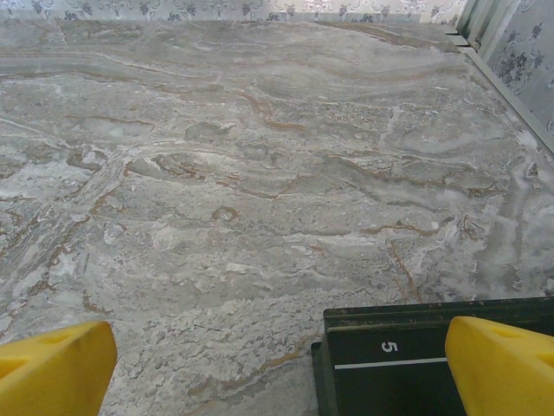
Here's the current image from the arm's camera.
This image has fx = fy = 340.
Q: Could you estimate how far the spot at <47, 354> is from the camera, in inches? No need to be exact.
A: 3 inches
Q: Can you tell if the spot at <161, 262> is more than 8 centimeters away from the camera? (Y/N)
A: Y
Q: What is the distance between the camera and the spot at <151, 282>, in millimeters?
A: 167 millimeters
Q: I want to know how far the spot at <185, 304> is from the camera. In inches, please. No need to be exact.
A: 6 inches
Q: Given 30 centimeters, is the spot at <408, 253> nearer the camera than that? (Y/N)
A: Y
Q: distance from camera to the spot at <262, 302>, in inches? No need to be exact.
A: 6 inches
